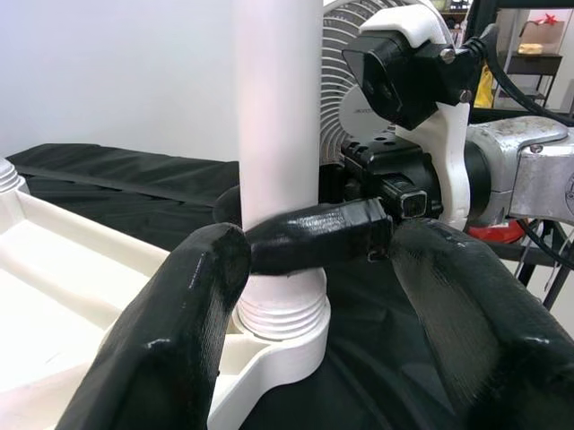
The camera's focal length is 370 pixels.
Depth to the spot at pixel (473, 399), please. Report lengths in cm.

around 6.4 centimetres

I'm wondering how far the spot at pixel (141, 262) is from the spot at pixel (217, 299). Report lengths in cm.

around 21.7 centimetres

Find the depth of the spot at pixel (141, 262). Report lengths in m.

around 0.266 metres

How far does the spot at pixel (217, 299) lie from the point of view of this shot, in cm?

around 7.3 centimetres

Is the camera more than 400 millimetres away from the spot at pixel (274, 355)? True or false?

false

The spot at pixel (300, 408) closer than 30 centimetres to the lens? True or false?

true

